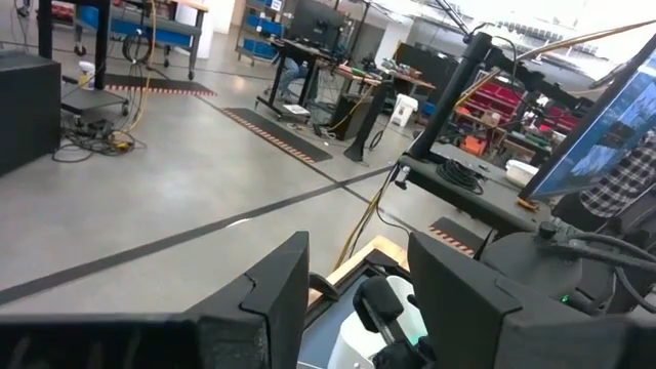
pixel (599,66) vs pixel (478,267) nearer camera ... Pixel (478,267)
pixel (283,344) range from camera ... 69 millimeters
pixel (380,310) depth from viewpoint ... 289 millimeters
depth to pixel (313,115) ... 4397 millimeters
proximity winner pixel (180,193) vs pixel (447,292) ... Pixel (447,292)
real distance pixel (447,292) to pixel (599,66) ... 5430 millimeters
